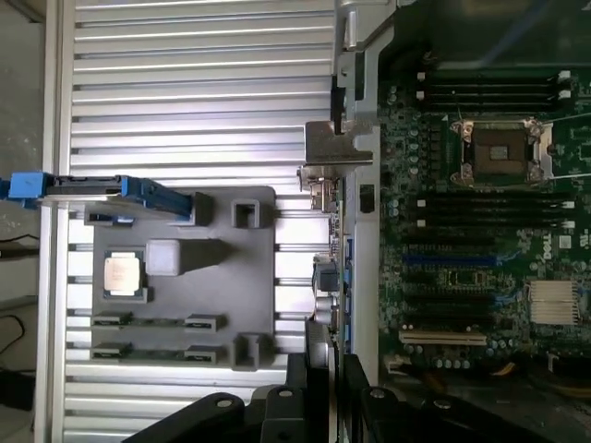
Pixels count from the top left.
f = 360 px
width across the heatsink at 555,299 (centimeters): 4.7
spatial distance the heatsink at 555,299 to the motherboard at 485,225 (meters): 0.100
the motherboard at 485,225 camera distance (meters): 0.382
